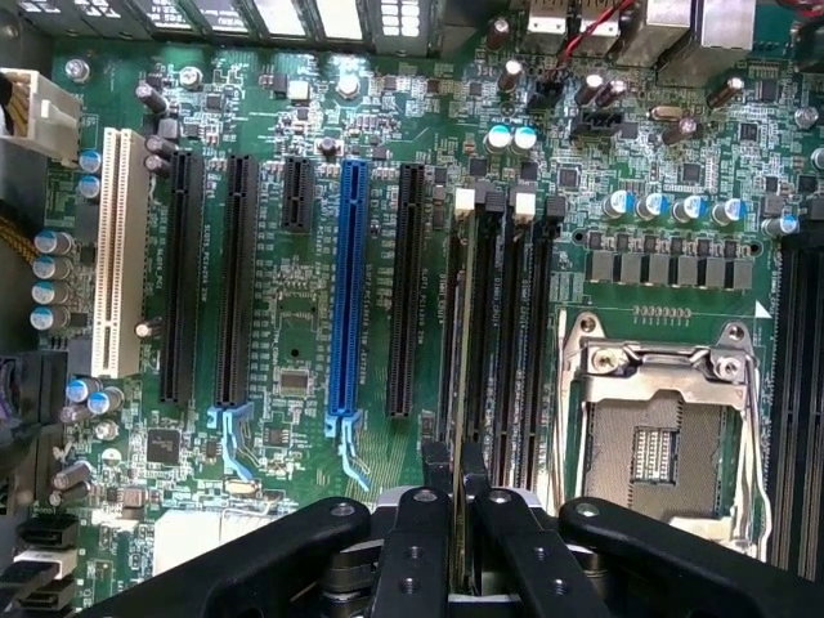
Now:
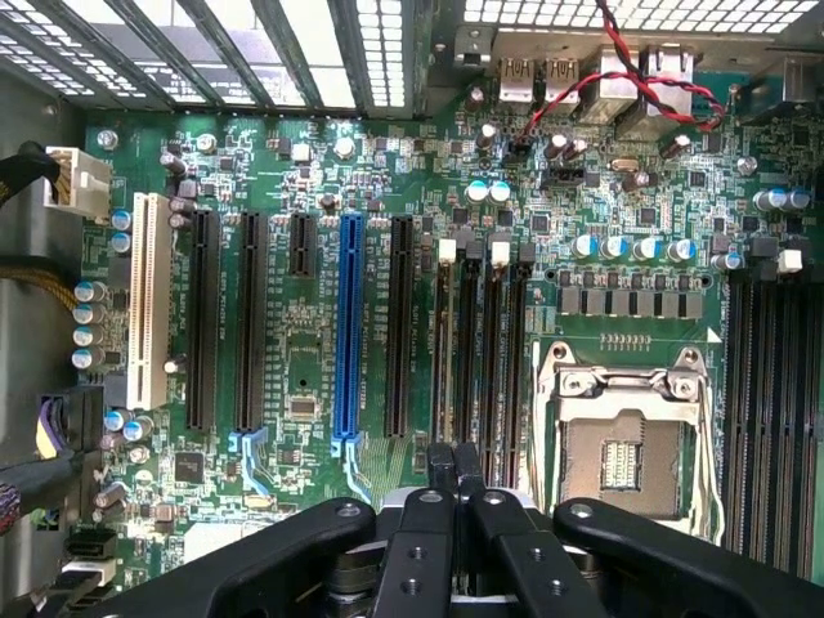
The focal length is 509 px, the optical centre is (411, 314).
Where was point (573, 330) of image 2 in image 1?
[603, 300]
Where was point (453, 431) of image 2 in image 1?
[466, 412]
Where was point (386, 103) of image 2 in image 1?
[398, 31]
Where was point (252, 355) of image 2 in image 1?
[238, 320]
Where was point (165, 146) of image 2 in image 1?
[143, 79]
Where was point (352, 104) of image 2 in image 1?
[358, 35]
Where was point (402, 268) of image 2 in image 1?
[411, 223]
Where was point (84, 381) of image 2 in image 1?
[45, 346]
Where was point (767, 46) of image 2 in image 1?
out of view
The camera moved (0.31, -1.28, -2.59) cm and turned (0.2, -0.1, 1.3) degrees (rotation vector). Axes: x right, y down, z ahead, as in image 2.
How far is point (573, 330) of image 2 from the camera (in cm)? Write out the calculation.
Match in image 1: (603, 300)
Lens distortion: small
Corrected for the turn = (603, 300) rotated by (-0.2, 0.1, -1.3) degrees = (604, 297)
Disparity in y = 297 - 330 = -33 px
Pixels from centre = 297 - 314 = -17 px
Depth = (focal length * move down - pixels from centre * move ahead) / disparity = (509 * (-1.28) - (-17) * (-2.59)) / (-33) = (-651.52 - 44.03) / (-33) = -695.55 / (-33) = 21.1 cm
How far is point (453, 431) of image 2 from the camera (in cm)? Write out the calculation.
Match in image 1: (466, 412)
Lens distortion: small
Corrected for the turn = (466, 412) rotated by (-0.2, 0.1, -1.3) degrees = (469, 413)
Disparity in y = 413 - 431 = -18 px
Pixels from centre = 413 - 314 = 99 px
Depth = (focal length * move down - pixels from centre * move ahead) / disparity = (509 * (-1.28) - 99 * (-2.59)) / (-18) = (-651.52 - (-256.41)) / (-18) = -395.11 / (-18) = 22.0 cm
